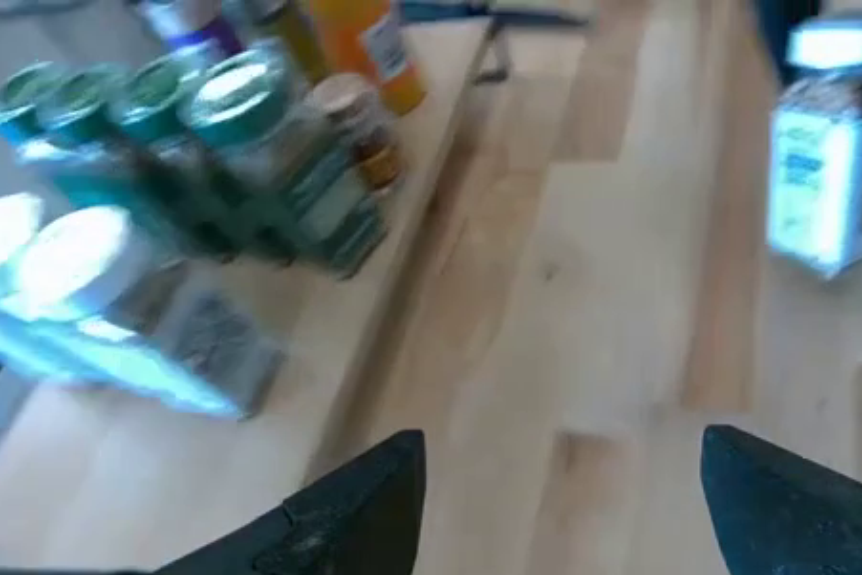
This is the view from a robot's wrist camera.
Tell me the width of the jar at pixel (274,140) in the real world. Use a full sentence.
In reality, the jar at pixel (274,140) is 4.5 cm wide.

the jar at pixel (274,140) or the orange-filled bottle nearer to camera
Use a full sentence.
Of the jar at pixel (274,140) and the orange-filled bottle, the lower depth value goes to the jar.

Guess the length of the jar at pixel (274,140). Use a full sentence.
Tip to tip, the jar at pixel (274,140) measures about 10.8 cm.

